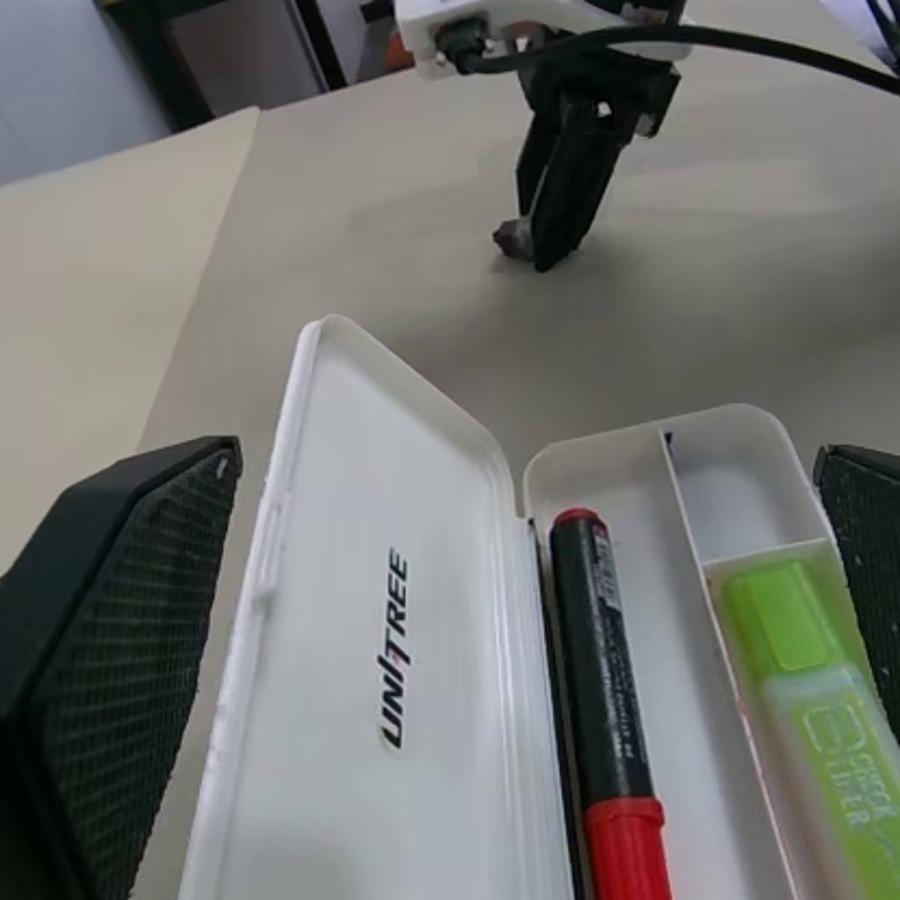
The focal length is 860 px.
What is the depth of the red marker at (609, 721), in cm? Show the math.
True span ≈ 1.6 cm
Opposite edges: (573, 727), (637, 718)
Span in pixels = sqrt((637 - 573)^2 + (727 - 718)^2) = 65 px
Distance from the camera = focal length * true span / span in pixels = 860 * 1.6 / 65 = 21.2 cm
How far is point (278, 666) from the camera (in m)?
0.163
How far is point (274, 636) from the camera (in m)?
0.166
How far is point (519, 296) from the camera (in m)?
0.383
